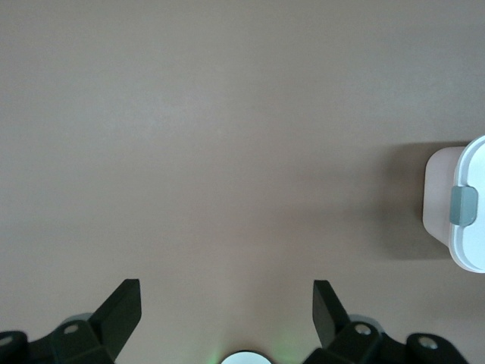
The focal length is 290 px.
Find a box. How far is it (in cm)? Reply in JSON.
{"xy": [462, 205], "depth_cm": 47.5}
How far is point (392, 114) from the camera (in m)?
0.612
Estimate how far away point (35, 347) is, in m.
0.103
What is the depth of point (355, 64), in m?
0.597
